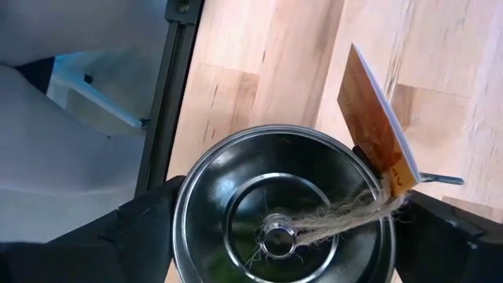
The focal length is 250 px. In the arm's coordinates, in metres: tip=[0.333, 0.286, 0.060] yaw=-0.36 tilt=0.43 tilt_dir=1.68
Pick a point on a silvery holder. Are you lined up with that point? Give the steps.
Silvery holder: at (284, 218)
Where the gripper would land: (281, 184)
Gap right in the image ≈ 0.004 m
Gap up in the image ≈ -0.008 m
Image right, in the arm's axes = (cos(yaw), sin(yaw)) = (cos(-0.36), sin(-0.36)) = (0.936, -0.352)
Image up, in the arm's axes = (-sin(yaw), cos(yaw)) = (0.352, 0.936)
Move = gap right × image right + gap up × image up = 0.004 × (0.936, -0.352) + (-0.008) × (0.352, 0.936) = (0.001, -0.009) m
Goal = tip + move = (0.333, 0.286) + (0.001, -0.009) = (0.334, 0.277) m
Distance to move = √(0.001² + (-0.009)²) = 0.009 m
Lined up (within 0.02 m)? 0.009 < 0.02, so yes
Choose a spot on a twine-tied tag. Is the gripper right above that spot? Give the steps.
Twine-tied tag: at (376, 131)
Where the gripper would land: (281, 184)
Gap right in the image ≈ 0.033 m
Gap up in the image ≈ 0.021 m
Image right, in the arm's axes = (cos(yaw), sin(yaw)) = (cos(-0.36), sin(-0.36)) = (0.936, -0.352)
Image up, in the arm's axes = (-sin(yaw), cos(yaw)) = (0.352, 0.936)
Move = gap right × image right + gap up × image up = 0.033 × (0.936, -0.352) + 0.021 × (0.352, 0.936) = (0.038, 0.008) m
Goal = tip + move = (0.333, 0.286) + (0.038, 0.008) = (0.371, 0.294) m
Distance to move = √(0.038² + 0.008²) = 0.039 m
Lined up (within 0.02 m)? 0.039 ≥ 0.02, so no
